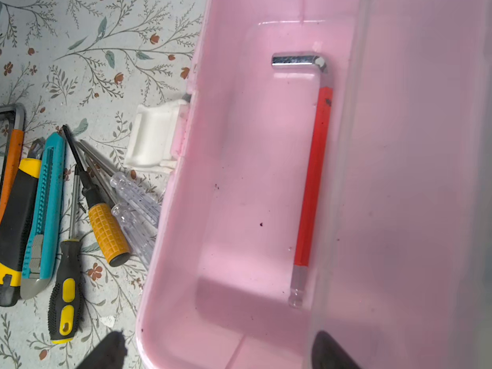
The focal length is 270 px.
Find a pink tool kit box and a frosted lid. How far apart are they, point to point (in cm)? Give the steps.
Pink tool kit box: pixel (365, 279), depth: about 18.5 cm
Frosted lid: pixel (462, 291), depth: about 17.0 cm
Gap in the image plane: about 5.4 cm
Depth gap = 18.5 - 17.0 = 1.5 cm
Total distance = sqrt(gap in the image plane^2 + depth gap^2) = sqrt(5.4^2 + 1.5^2) = 5.6 cm
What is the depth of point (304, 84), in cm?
21.6
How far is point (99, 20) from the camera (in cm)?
30.4
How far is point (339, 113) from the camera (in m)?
0.20
